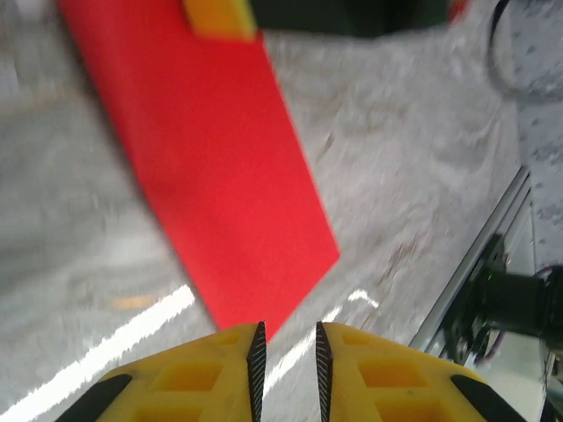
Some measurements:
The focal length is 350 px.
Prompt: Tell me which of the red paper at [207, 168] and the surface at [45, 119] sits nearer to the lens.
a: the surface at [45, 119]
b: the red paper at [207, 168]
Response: a

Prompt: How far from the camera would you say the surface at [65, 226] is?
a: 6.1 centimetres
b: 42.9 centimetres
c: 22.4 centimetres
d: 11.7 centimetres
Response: d

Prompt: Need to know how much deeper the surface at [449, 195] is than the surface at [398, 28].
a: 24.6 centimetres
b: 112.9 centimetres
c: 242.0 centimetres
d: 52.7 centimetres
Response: a

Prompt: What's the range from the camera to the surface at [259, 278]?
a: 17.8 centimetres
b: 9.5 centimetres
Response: a

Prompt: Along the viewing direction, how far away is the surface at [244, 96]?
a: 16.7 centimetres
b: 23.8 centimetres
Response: a

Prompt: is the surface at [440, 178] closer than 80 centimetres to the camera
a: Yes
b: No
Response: a

